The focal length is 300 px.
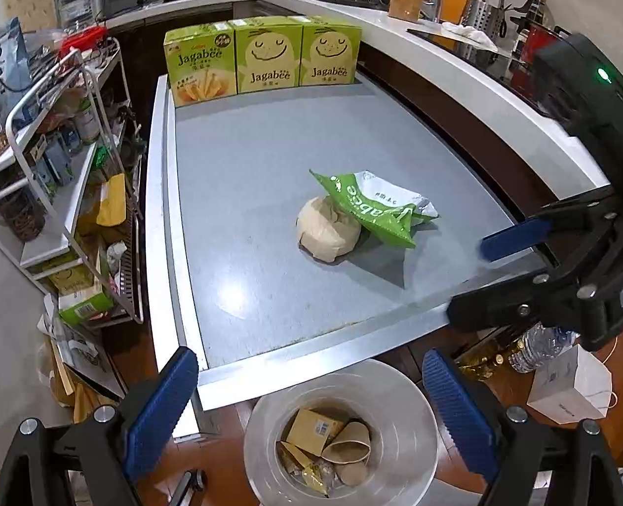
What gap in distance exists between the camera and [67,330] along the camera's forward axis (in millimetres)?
576

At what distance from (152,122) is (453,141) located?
1.359 feet

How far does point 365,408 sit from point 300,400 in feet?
0.417

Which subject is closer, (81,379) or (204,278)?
(204,278)

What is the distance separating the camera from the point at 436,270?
25.4 centimetres

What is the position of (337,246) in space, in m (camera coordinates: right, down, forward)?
(0.021, -0.005, 0.237)

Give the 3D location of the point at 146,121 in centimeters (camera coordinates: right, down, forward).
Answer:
(-86.6, -71.2, 133.3)

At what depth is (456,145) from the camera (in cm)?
37.0

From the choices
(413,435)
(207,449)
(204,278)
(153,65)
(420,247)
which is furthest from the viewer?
(153,65)

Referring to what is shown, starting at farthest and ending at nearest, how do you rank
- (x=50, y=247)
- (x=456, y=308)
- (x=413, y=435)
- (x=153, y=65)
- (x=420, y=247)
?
(x=153, y=65) > (x=50, y=247) > (x=413, y=435) > (x=420, y=247) > (x=456, y=308)

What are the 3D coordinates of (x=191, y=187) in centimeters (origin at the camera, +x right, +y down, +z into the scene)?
(-12.6, -7.1, 29.8)

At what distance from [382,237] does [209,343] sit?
0.150 m

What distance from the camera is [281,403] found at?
43.5 centimetres

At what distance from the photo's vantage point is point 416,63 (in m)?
0.352

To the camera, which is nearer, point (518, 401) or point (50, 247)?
point (50, 247)

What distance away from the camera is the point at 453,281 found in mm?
248

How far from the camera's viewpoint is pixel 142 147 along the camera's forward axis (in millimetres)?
1255

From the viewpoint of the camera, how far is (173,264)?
233mm

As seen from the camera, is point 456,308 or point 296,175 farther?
point 296,175

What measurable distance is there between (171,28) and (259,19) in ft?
3.431

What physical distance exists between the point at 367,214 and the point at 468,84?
226mm

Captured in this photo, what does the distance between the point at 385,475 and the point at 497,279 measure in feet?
1.310

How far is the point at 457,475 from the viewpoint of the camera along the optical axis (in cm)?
69.3
